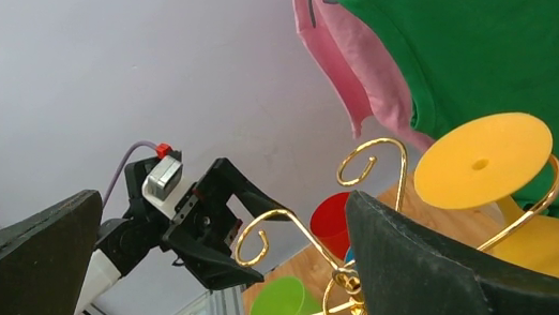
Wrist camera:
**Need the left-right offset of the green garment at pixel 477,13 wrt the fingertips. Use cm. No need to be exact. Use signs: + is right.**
+26

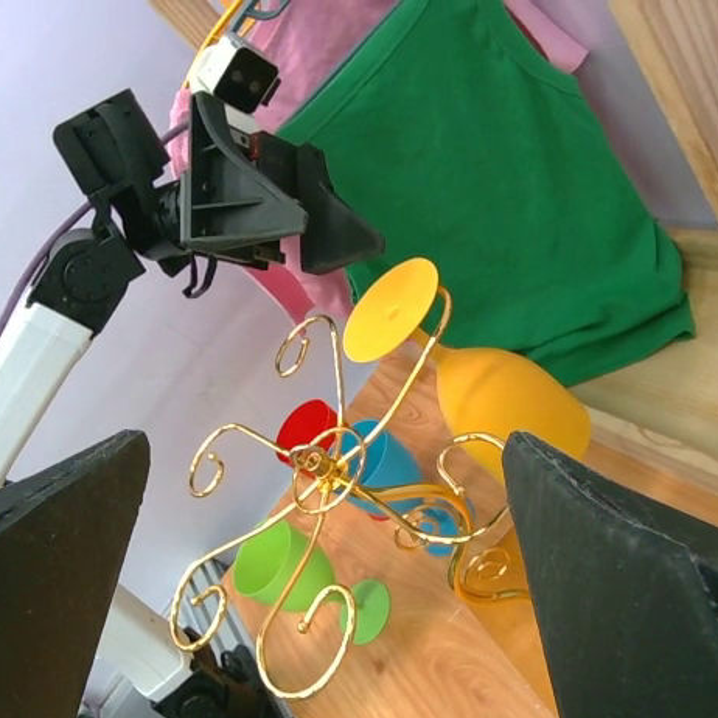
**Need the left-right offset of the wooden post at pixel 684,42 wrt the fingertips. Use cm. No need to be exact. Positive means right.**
+17

